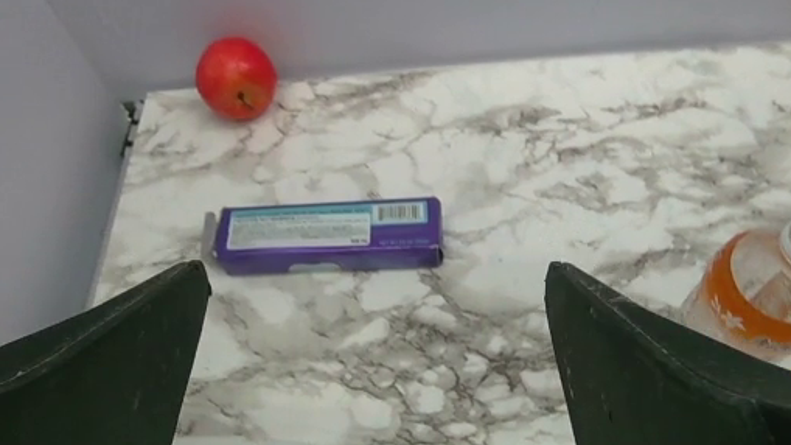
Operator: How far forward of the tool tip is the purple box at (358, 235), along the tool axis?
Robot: approximately 21.9 centimetres
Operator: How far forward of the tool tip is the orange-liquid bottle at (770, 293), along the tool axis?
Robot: approximately 7.6 centimetres
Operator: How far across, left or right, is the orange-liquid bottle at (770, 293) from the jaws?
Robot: right: 19.1 centimetres
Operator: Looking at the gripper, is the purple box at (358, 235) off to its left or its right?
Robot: left
